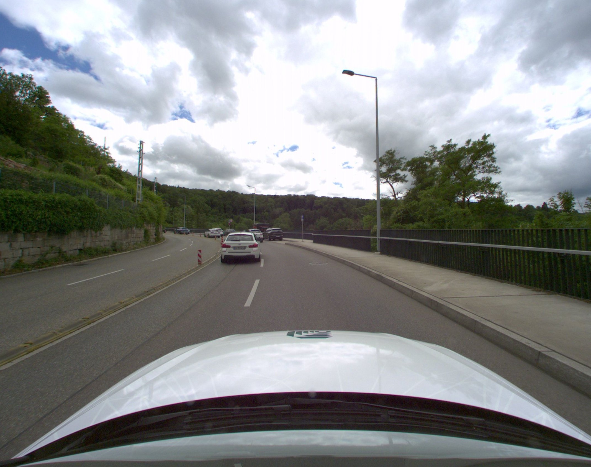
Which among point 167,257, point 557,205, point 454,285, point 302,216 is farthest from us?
point 302,216

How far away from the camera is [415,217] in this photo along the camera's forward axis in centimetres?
1982

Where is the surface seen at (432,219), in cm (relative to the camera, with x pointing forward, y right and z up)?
(1395, 727, 73)

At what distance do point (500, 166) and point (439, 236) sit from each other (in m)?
9.82

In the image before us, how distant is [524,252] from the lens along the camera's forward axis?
600 centimetres

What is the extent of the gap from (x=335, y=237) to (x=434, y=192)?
326 inches

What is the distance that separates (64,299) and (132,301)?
197 cm

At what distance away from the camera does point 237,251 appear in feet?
38.6

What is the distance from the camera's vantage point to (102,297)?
6754 millimetres

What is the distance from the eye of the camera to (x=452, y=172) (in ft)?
58.1

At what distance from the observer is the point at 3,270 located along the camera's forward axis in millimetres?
10191

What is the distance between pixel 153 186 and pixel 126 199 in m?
24.4

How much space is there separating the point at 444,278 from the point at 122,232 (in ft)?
66.2

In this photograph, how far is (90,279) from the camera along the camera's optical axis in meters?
9.33

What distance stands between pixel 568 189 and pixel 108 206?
76.1 feet

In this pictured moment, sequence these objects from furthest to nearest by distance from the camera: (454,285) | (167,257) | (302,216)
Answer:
1. (302,216)
2. (167,257)
3. (454,285)

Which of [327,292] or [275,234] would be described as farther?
[275,234]

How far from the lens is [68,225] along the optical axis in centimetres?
1288

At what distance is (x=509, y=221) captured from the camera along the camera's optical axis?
1480 cm

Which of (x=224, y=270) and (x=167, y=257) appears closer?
(x=224, y=270)

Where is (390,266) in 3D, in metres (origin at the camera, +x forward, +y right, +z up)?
(9.31, 3.34, -1.15)

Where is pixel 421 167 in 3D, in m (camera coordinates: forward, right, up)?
(24.03, 11.56, 5.95)
